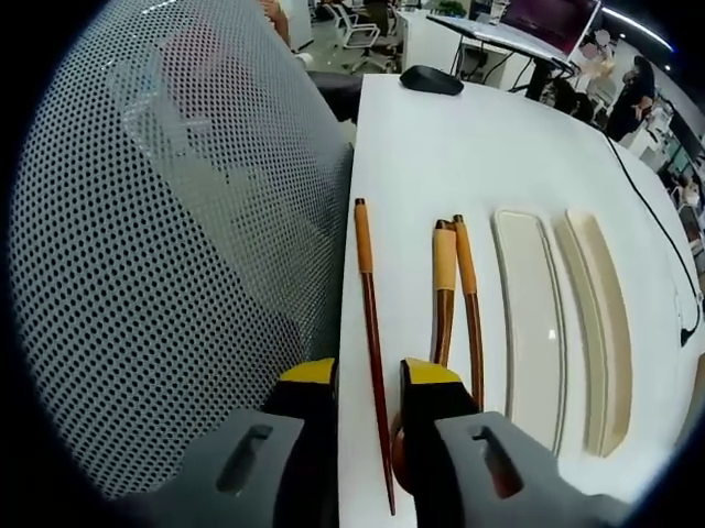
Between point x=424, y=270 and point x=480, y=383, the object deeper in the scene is point x=424, y=270.
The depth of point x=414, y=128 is 9.2 inches.
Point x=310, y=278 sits 6.1 inches from the camera.
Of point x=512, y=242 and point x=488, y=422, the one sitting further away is point x=512, y=242.
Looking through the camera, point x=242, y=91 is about 3.7 inches away.
